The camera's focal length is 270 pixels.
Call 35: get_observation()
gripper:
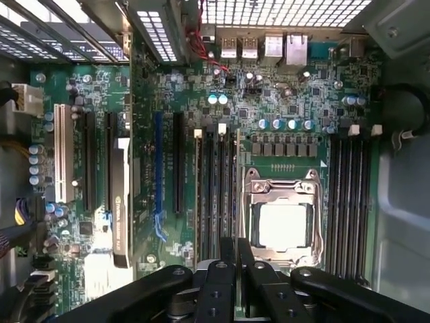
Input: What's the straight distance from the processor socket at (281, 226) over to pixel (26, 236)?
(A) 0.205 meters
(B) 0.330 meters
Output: A
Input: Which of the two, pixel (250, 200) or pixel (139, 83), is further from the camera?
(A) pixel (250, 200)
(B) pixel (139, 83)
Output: A
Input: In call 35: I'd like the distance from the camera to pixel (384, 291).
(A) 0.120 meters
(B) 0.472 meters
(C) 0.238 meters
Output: C
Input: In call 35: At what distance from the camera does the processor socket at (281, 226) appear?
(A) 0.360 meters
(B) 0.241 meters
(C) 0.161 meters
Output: B
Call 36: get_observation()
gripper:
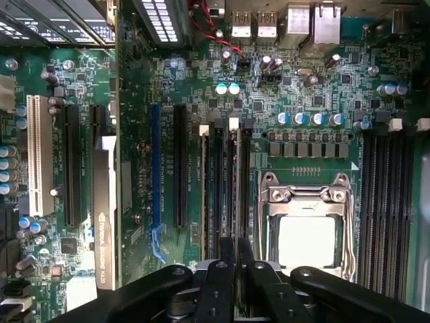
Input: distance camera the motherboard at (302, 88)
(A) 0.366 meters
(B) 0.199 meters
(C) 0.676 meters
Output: B
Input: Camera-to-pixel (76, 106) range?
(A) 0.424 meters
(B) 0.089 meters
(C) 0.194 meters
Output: C
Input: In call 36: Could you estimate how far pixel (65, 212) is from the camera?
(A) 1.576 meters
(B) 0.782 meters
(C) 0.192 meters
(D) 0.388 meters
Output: C
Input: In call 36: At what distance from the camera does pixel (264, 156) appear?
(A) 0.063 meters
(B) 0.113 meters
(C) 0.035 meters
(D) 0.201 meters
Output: D
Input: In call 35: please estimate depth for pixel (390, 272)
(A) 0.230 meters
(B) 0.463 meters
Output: A
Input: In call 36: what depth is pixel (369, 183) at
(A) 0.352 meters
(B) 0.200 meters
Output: B
